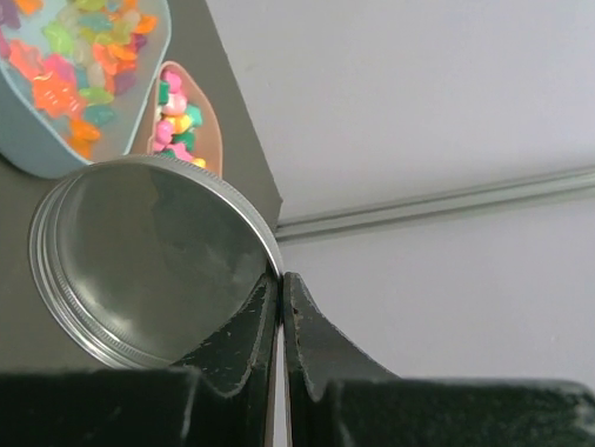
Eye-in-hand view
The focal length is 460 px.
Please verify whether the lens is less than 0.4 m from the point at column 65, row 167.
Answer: Yes
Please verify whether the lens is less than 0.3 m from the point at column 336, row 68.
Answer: No
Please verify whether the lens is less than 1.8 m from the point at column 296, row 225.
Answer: Yes
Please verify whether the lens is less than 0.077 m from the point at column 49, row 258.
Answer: No
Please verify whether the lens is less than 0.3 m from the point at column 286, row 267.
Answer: No
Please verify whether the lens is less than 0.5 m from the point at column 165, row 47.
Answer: Yes
